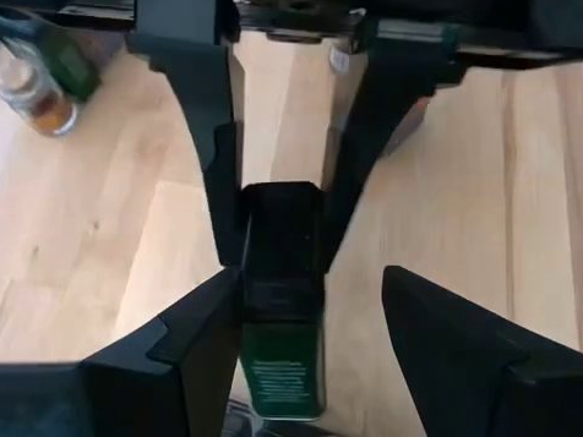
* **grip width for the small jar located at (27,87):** 3.8 centimetres
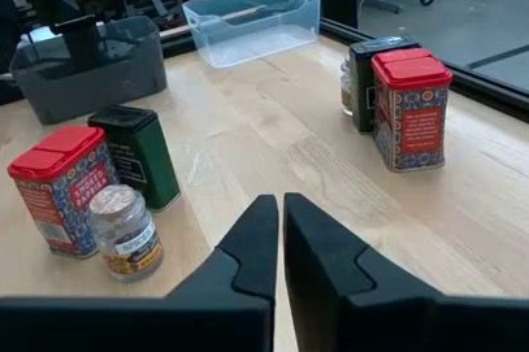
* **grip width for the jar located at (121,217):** 3.7 centimetres
